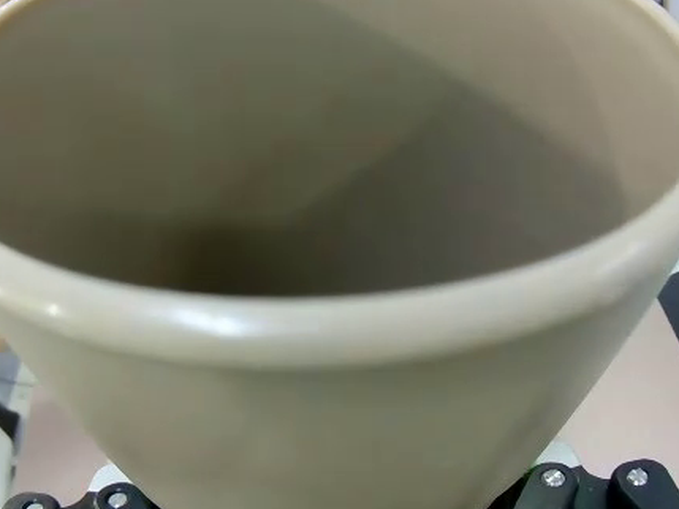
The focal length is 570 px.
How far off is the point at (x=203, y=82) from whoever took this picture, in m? I'd estimate 0.107 m.
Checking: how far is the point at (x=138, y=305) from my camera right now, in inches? Maybe 1.8 in.
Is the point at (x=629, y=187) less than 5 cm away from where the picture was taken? no
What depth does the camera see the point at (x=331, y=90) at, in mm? The point at (x=331, y=90) sits about 113 mm away.
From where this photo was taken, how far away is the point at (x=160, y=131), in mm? The camera is 106 mm from the point at (x=160, y=131).
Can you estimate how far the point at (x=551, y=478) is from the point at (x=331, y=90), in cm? It's about 8.7 cm.
